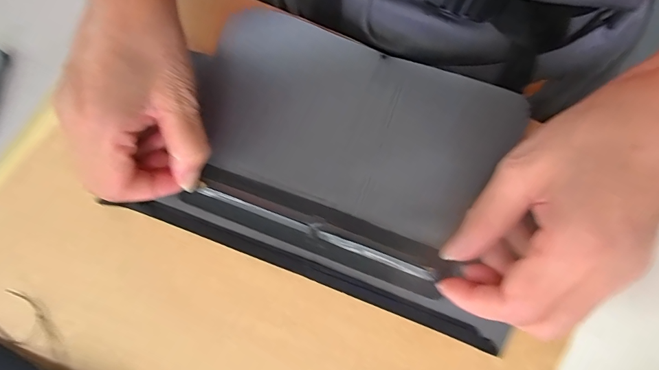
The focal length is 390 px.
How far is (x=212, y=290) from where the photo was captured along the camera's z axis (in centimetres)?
23.8

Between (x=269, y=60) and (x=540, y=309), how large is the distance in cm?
22.2

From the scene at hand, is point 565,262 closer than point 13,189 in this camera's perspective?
Yes

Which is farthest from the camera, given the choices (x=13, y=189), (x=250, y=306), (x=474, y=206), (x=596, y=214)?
(x=13, y=189)

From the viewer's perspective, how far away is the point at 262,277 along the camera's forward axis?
0.238 meters

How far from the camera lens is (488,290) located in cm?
19.2

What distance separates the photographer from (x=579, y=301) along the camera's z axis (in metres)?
0.171

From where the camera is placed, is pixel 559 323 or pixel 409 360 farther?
pixel 409 360

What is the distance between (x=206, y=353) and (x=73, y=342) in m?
0.082

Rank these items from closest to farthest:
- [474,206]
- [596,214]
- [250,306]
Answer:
[596,214] → [474,206] → [250,306]

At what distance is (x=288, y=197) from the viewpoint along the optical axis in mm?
265

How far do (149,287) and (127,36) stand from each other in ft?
0.483

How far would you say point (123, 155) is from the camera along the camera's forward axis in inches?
8.36

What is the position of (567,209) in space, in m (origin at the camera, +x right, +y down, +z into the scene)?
(0.104, 0.010, 0.168)

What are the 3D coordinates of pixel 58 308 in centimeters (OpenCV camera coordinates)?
(-16.6, 7.6, 24.1)

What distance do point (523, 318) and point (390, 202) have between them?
0.095 m

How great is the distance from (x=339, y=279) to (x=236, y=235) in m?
0.071

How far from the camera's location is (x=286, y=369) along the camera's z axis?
0.713 feet

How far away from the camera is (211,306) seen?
23.5cm

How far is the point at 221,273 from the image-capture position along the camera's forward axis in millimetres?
241

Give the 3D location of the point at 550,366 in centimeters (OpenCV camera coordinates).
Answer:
(12.2, 10.0, 21.2)

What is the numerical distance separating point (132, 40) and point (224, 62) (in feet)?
0.233

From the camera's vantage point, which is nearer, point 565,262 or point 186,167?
point 565,262
